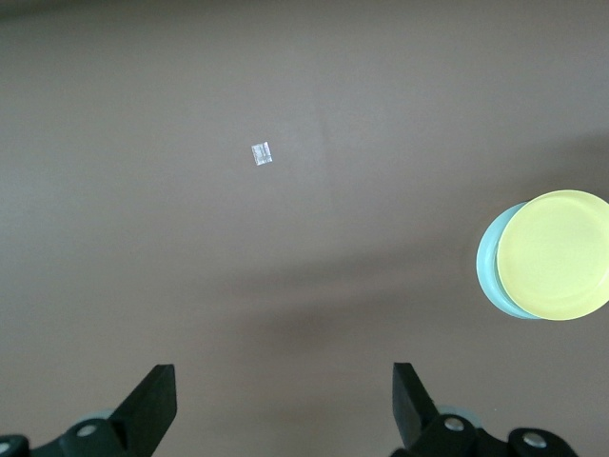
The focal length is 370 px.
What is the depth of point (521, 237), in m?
0.484
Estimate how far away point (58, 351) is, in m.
0.583
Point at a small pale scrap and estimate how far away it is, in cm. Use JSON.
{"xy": [261, 149], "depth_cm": 53.2}
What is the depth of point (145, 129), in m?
0.532
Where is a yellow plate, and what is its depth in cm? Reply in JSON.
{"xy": [553, 251], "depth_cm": 48.7}
